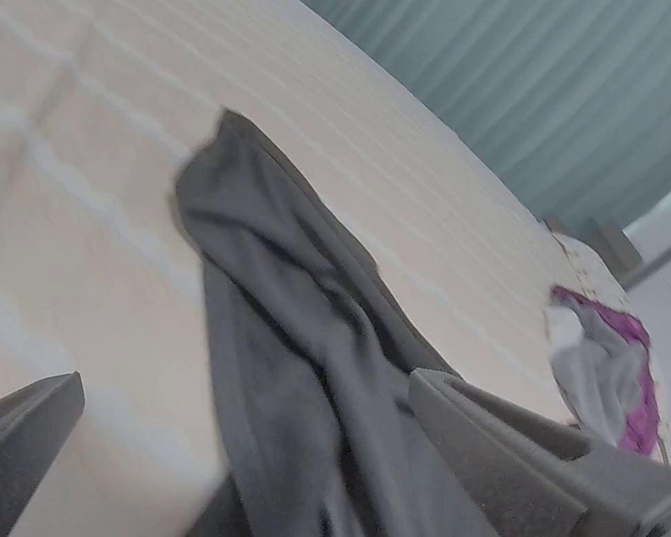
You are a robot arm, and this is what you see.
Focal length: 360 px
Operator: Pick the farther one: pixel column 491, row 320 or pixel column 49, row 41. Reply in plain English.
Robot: Pixel column 491, row 320, by depth.
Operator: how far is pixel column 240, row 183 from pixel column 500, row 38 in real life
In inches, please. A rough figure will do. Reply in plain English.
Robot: Roughly 58in.
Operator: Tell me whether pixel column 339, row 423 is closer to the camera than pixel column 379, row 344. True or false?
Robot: True.
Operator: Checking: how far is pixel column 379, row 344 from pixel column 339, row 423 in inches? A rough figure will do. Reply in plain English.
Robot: Around 2in, point to point.
